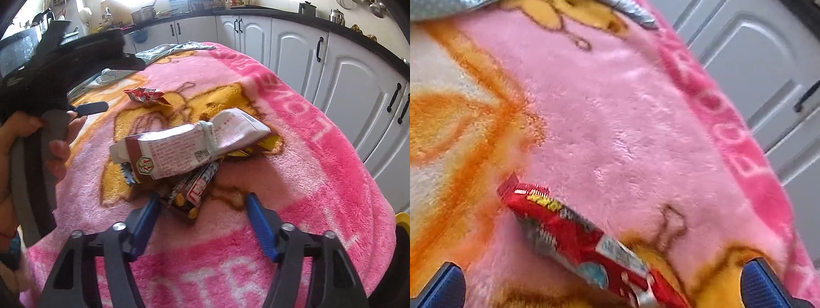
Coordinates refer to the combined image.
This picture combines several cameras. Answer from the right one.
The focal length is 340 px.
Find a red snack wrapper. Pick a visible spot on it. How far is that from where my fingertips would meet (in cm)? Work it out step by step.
Where the fingertips would meet: pixel (598, 263), depth ≈ 13.1 cm
Red snack wrapper: pixel (594, 252), depth ≈ 15.1 cm
Forward = object depth − fingertip depth = 15.1 − 13.1 = 2.0 cm
Right of the fingertips ≈ -0.2 cm
Down from the fingertips ≈ 0.0 cm
Total distance = √(forward² + right² + down²) = √(2.0² + (-0.2)² + 0.0²) = 2.0 cm
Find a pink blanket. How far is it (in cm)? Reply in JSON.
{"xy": [626, 122], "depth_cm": 24.7}
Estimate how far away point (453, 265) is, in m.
0.106
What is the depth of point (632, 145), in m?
0.235
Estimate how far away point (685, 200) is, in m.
0.230
